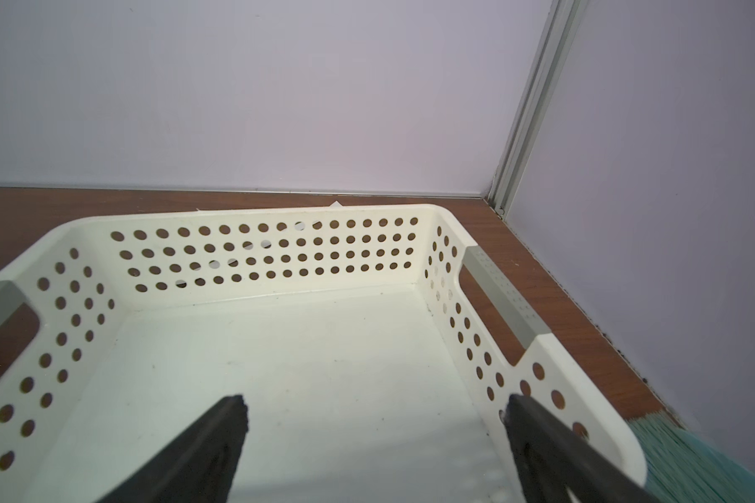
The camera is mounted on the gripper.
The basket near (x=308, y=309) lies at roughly 26.8cm from the camera.
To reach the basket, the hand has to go left.
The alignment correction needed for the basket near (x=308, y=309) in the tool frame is 5.5cm left and 7.8cm down.
